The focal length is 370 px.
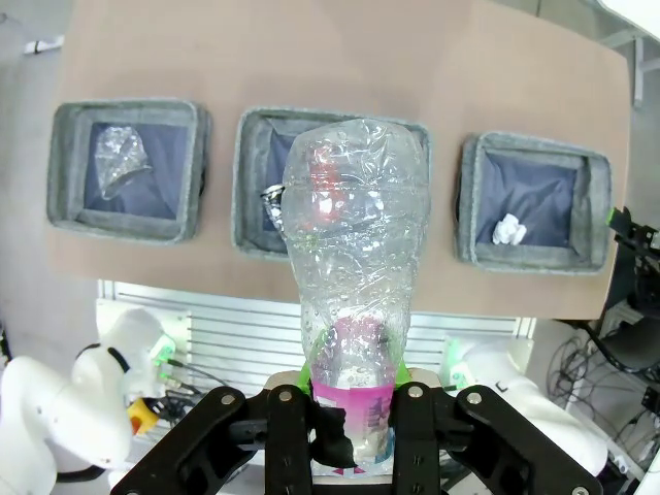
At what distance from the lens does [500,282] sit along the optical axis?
25.56 inches

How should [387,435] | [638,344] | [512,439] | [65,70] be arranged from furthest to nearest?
[638,344] > [65,70] > [387,435] > [512,439]

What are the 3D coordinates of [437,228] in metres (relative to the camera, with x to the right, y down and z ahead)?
(0.177, -0.042, 0.626)

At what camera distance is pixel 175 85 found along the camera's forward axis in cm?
56.0

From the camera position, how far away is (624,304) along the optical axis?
4.916ft

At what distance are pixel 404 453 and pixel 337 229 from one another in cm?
6.1

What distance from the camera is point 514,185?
0.608m

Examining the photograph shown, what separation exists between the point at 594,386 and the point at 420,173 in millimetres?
2251

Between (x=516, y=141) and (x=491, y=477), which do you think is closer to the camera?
(x=491, y=477)

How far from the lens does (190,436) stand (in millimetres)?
85

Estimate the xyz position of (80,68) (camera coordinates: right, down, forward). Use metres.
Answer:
(-0.488, -0.355, 0.538)

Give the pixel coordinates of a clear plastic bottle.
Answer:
[356, 258]

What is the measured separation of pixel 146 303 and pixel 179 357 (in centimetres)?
14.5

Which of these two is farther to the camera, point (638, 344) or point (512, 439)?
point (638, 344)

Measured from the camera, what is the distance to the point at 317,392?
0.357 feet

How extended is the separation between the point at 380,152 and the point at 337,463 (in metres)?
0.098

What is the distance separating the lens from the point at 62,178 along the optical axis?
54.0 centimetres

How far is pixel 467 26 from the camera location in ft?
1.827
